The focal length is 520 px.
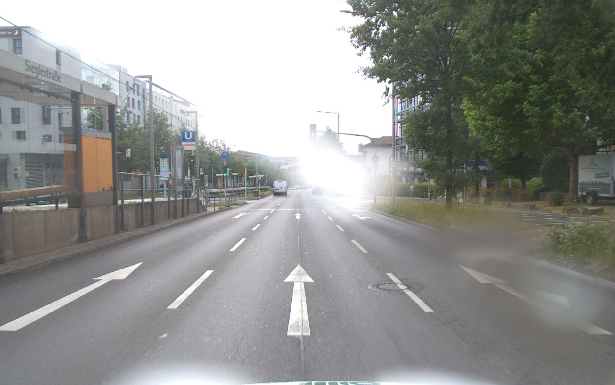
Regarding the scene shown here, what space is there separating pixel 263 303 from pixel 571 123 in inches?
822

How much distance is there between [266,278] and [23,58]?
239 inches

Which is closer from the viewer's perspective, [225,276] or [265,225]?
[225,276]

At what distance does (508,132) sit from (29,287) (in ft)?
82.7

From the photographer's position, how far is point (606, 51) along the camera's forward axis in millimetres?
10653

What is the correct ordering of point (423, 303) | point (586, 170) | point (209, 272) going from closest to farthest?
point (423, 303) < point (209, 272) < point (586, 170)

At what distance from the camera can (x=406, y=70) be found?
829 inches

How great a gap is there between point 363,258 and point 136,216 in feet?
28.2

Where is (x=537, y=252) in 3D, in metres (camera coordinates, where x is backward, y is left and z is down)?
(-11.04, -4.80, 1.29)

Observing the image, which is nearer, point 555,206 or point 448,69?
point 448,69

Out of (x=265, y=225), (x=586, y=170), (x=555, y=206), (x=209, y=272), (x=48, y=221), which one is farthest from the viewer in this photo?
(x=586, y=170)

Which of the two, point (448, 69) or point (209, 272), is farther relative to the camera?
point (448, 69)

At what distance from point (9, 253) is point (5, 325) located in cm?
431

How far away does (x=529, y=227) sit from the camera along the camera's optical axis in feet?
56.0

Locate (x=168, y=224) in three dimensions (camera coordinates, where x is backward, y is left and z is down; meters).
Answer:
(-18.26, 5.10, 1.19)

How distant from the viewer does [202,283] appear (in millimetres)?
8013

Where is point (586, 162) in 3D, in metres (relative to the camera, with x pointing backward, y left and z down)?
(-27.43, -14.53, -1.35)

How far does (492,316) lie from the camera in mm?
6257

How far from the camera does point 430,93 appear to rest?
22.3 metres

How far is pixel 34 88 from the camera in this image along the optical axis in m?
10.2

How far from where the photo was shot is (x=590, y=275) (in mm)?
8705

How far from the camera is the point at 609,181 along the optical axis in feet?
84.4

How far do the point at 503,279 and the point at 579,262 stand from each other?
1826mm
